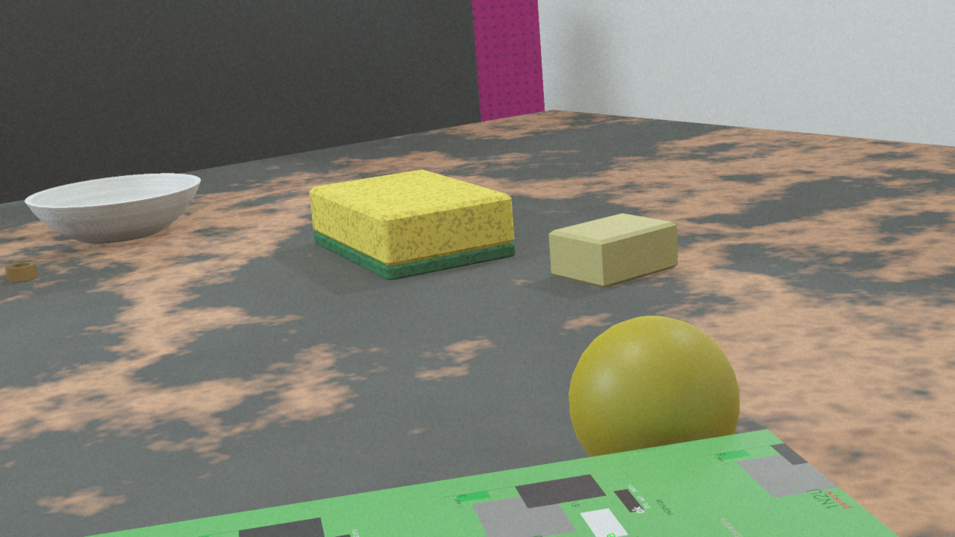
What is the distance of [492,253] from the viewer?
1.846 ft

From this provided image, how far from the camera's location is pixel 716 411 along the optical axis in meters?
0.301

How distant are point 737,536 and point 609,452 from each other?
0.204 ft

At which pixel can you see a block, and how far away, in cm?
(613, 249), 50.3 cm

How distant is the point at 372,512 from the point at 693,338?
9.1 centimetres

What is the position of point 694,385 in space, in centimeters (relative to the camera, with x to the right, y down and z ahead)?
(5.1, 2.8, 29.9)

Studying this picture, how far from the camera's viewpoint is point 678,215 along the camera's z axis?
0.624m

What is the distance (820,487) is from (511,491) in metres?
0.066

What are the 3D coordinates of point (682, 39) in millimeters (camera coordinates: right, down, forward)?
(149, -167, 918)

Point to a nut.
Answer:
(21, 271)

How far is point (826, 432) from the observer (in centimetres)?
34.5

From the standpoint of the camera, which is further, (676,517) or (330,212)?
(330,212)

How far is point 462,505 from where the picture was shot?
0.887 feet

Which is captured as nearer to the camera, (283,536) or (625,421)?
(283,536)

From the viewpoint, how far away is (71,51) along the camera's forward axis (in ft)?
3.155

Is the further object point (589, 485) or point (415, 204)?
point (415, 204)

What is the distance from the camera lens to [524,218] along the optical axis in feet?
2.123

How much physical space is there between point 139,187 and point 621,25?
0.416 m

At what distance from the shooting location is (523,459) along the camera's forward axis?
0.344 m
